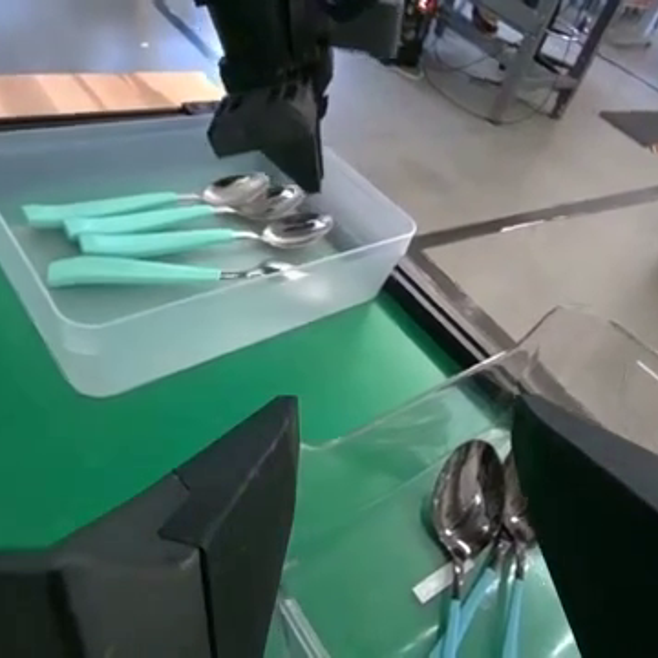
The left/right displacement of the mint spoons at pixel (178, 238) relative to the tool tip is fifteen centimetres to the left.
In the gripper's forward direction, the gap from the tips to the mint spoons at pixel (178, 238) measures thirty-three centimetres.
